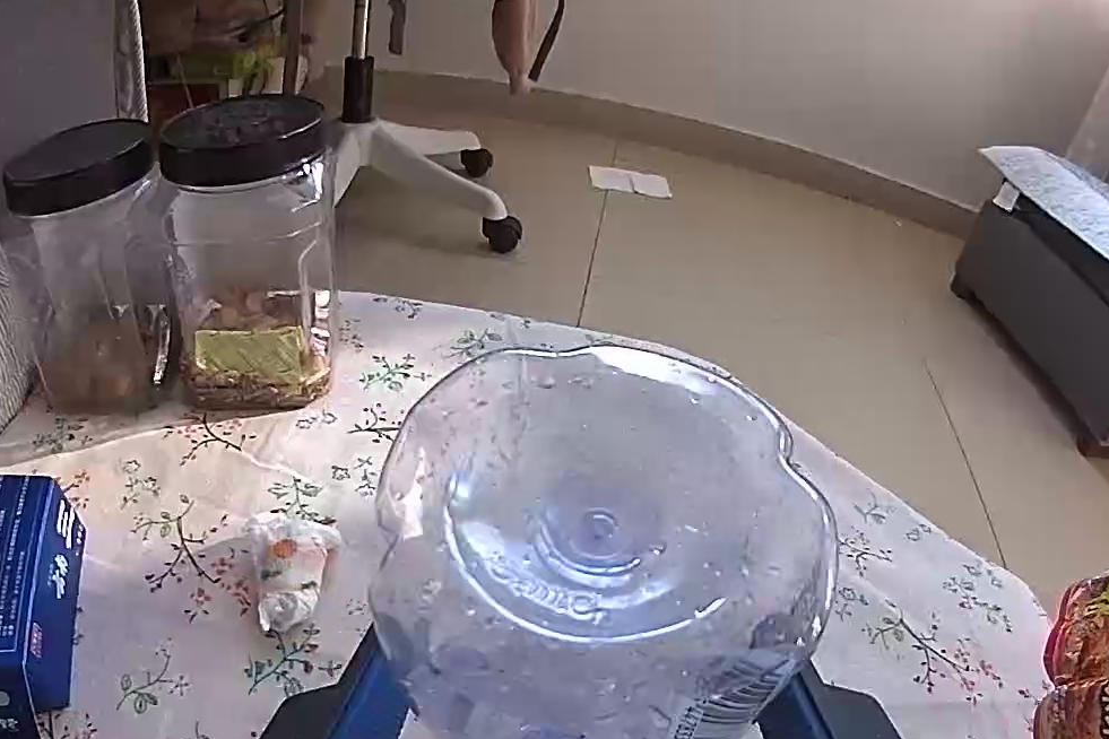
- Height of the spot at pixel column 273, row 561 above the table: 0.02 m
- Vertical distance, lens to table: 0.27 m
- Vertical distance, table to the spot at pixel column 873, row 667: 0.00 m
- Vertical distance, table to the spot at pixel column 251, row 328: 0.04 m
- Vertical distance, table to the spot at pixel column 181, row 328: 0.05 m
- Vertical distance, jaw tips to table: 0.15 m
